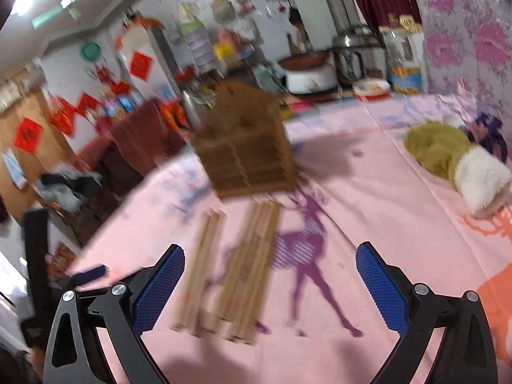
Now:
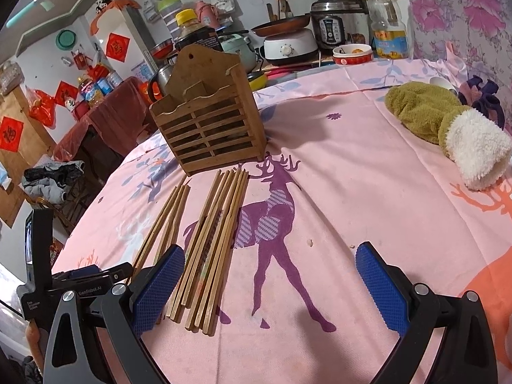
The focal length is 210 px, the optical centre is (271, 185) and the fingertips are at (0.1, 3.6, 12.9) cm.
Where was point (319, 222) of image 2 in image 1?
[348, 248]
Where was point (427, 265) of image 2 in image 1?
[435, 281]
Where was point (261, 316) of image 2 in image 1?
[297, 326]
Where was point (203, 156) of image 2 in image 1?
[239, 186]
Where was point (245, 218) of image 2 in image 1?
[283, 244]
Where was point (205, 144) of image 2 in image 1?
[242, 175]
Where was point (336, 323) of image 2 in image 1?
[364, 330]
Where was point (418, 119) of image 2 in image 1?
[431, 158]
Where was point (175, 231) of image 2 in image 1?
[214, 253]
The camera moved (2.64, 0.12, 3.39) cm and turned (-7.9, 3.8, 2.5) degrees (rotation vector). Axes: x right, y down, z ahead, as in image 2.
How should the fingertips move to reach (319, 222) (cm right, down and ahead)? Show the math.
Match in image 1: (348, 248)
Lens distortion: too large to triangulate
Depth by eye ≈ 18.8 cm
Right of the camera ≈ 4.5 cm
Down from the camera ≈ 3.3 cm
From the fingertips = (right, down, depth) - fingertips = (4.5, 3.3, 18.8) - (0.1, 3.6, 12.9) = (4.4, -0.3, 5.9) cm
Would closing now pinch that exact spot? no
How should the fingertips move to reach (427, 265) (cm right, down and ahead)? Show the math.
Match in image 1: (435, 281)
Lens distortion: too large to triangulate
Depth by eye ≈ 12.1 cm
Right of the camera ≈ 12.2 cm
Down from the camera ≈ 6.2 cm
From the fingertips = (right, down, depth) - fingertips = (12.2, 6.2, 12.1) - (0.1, 3.6, 12.9) = (12.1, 2.6, -0.8) cm
Would closing now pinch that exact spot? no
